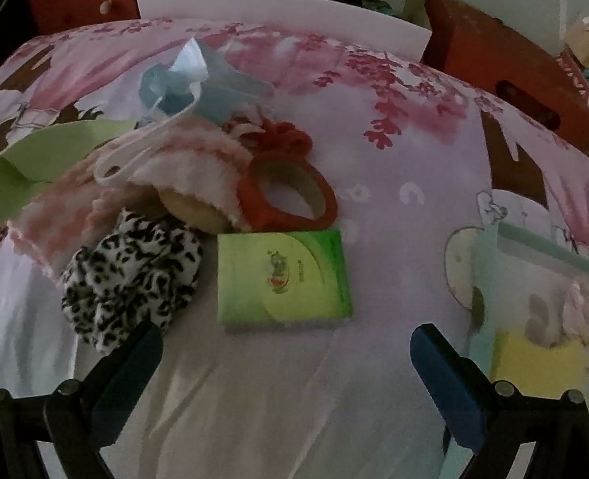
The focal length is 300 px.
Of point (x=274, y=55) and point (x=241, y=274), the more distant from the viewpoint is point (x=274, y=55).
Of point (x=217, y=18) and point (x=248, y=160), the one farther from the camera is point (x=217, y=18).
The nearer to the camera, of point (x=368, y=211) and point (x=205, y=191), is point (x=205, y=191).
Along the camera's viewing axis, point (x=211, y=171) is 14.9 centimetres out.
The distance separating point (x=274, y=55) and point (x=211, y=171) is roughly 18.0 centimetres.
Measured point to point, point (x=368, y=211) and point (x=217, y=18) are 32.3 centimetres apart.
